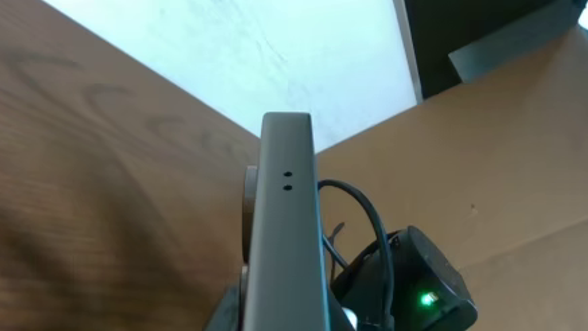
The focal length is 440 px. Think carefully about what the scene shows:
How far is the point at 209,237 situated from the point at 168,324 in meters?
0.163

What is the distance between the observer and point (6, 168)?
1.068 ft

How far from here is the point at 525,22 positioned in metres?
1.040

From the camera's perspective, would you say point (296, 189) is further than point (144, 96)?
No

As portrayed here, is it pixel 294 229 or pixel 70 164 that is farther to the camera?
pixel 70 164

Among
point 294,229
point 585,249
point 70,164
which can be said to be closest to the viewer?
point 294,229

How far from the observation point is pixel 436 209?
3.330 feet

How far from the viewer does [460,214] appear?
0.992 metres

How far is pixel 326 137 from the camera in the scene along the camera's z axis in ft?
3.610

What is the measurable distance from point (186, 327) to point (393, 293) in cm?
27.2

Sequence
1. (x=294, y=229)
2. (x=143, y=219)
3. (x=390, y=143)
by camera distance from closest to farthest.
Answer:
(x=294, y=229)
(x=143, y=219)
(x=390, y=143)

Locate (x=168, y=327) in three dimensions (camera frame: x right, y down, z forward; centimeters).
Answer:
(-12.0, 15.5, 42.1)

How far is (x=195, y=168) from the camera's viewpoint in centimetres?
62.2

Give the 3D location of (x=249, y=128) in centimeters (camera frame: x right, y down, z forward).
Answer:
(-9.3, -7.7, 90.9)

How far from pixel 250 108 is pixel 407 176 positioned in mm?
444

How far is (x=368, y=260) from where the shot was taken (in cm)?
27.5

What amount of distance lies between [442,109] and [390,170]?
192 millimetres

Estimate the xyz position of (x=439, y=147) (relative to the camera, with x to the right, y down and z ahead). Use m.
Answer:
(0.346, -0.044, 1.046)

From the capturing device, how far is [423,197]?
3.393 ft

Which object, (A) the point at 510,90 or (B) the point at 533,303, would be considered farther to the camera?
(A) the point at 510,90

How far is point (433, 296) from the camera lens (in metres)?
0.252

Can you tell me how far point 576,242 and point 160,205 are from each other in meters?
0.839

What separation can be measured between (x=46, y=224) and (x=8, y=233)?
0.035m
